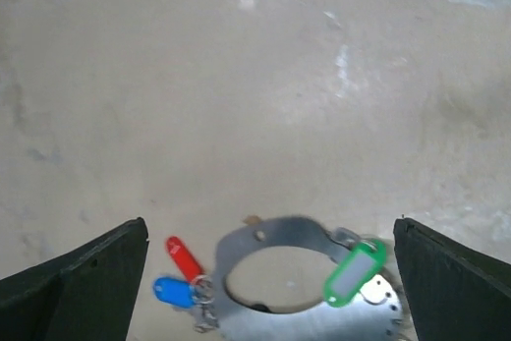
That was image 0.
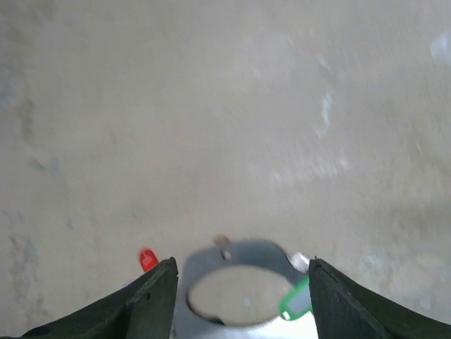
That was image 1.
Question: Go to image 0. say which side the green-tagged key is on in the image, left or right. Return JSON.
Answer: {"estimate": "right"}

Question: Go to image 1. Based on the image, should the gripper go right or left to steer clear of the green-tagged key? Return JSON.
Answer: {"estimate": "left"}

